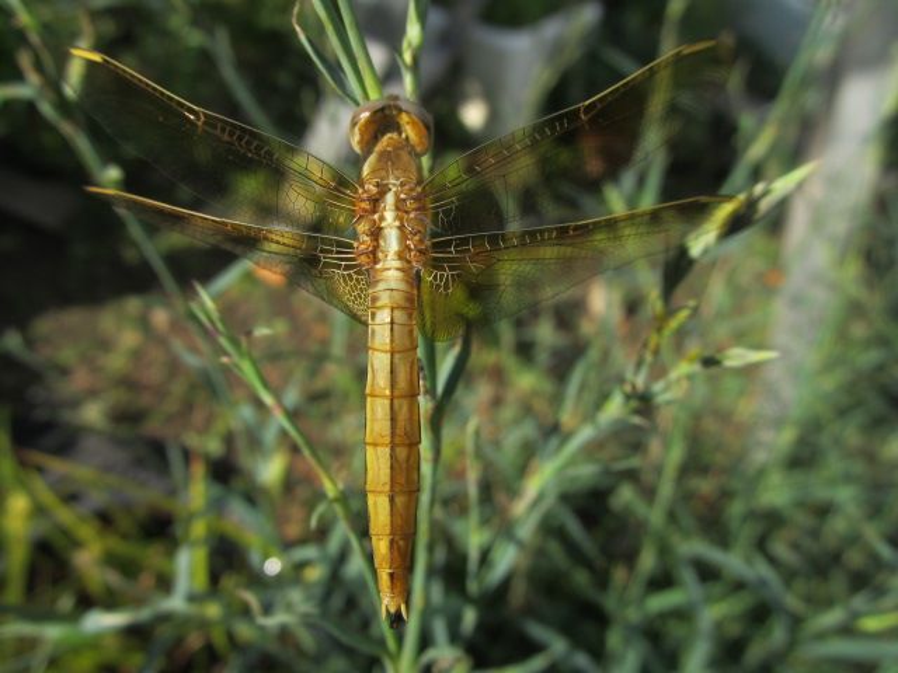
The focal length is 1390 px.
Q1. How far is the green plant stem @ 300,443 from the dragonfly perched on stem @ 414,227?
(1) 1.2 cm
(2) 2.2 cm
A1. (2) 2.2 cm

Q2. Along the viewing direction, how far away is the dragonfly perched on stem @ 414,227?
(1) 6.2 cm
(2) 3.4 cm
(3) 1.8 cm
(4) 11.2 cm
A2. (4) 11.2 cm

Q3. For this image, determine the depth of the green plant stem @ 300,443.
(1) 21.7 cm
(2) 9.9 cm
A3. (2) 9.9 cm

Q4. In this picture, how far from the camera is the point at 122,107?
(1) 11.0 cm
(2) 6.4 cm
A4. (1) 11.0 cm

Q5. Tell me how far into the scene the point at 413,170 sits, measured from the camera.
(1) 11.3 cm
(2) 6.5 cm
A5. (1) 11.3 cm

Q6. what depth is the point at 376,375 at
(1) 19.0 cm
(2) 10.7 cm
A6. (2) 10.7 cm

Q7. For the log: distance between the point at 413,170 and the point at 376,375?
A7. 1.8 cm

